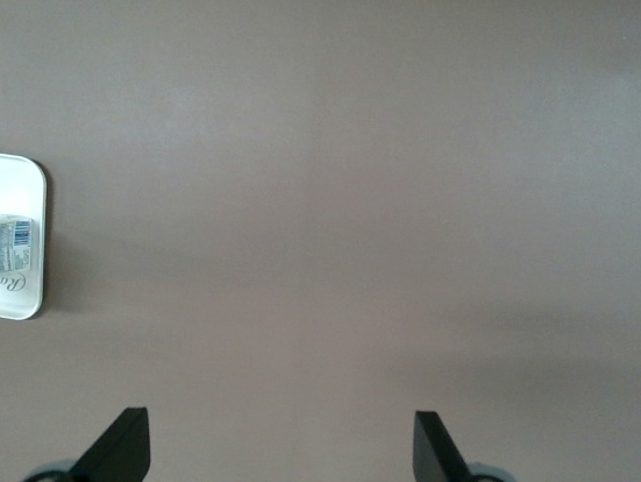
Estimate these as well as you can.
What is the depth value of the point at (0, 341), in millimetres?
617 mm

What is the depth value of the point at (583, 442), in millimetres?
586 mm

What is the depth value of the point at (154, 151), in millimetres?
574 mm

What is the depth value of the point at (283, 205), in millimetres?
572 mm

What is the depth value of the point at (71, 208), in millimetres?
589 mm

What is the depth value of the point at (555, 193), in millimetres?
552 mm

